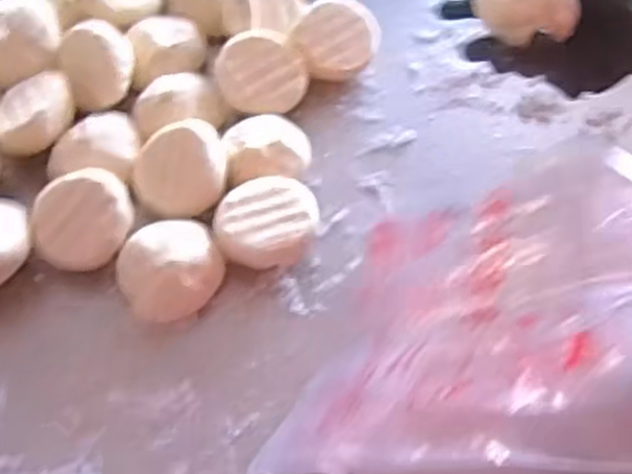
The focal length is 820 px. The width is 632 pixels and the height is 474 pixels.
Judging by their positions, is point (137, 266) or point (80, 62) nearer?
point (137, 266)

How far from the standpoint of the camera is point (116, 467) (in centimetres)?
60.0

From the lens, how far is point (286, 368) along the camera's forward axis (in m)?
0.625

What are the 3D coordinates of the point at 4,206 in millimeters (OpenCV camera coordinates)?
(-243, -26, 664)

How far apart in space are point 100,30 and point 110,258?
0.210 m

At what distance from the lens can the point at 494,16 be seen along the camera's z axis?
587mm

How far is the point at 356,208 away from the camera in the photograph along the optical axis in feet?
2.286

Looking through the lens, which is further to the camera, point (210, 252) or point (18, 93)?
point (18, 93)

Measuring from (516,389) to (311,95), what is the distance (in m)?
0.380

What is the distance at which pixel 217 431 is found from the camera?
1.989 feet

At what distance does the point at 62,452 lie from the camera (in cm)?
60.4

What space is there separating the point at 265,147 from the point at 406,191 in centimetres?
12.6

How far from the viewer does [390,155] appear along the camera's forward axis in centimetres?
72.3

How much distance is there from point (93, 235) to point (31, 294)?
7.4 cm

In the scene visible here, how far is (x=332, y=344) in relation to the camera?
2.065 ft

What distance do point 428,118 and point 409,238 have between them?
0.144m

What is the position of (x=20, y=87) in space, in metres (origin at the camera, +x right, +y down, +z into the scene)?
(-0.256, -0.131, 0.720)

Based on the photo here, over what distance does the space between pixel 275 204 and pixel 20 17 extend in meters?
0.298

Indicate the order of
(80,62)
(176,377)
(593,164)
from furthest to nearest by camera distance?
1. (80,62)
2. (176,377)
3. (593,164)

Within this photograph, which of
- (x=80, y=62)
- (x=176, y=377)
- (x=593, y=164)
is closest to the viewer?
(x=593, y=164)

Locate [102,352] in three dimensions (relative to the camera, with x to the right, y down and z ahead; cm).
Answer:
(-15.8, 8.3, 63.9)

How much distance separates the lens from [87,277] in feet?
2.225

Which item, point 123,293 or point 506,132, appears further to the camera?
point 506,132
